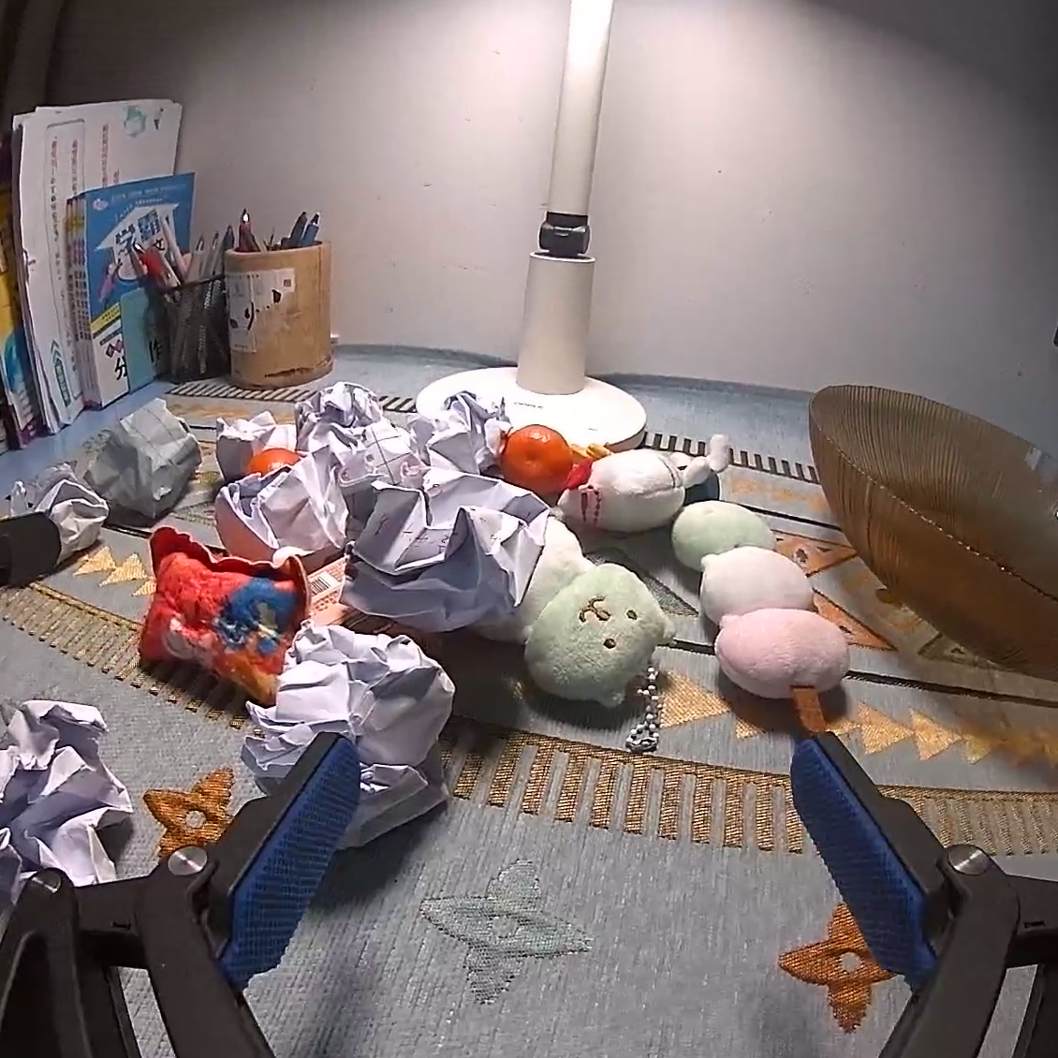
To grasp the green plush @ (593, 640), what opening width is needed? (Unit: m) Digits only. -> 0.04
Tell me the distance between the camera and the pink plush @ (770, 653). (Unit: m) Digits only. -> 0.20
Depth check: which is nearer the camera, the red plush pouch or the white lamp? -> red plush pouch
